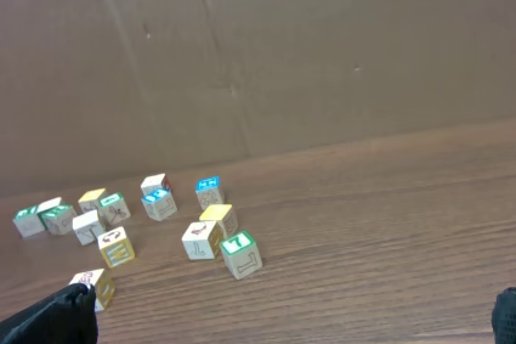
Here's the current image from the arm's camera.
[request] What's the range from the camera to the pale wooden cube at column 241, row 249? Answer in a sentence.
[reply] The estimated depth of the pale wooden cube at column 241, row 249 from the camera is 0.382 metres.
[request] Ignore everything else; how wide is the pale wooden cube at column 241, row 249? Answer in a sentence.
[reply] The pale wooden cube at column 241, row 249 is roughly 0.034 metres across.
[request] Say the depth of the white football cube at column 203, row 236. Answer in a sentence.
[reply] From where the picture was taken, the white football cube at column 203, row 236 is about 0.416 metres away.
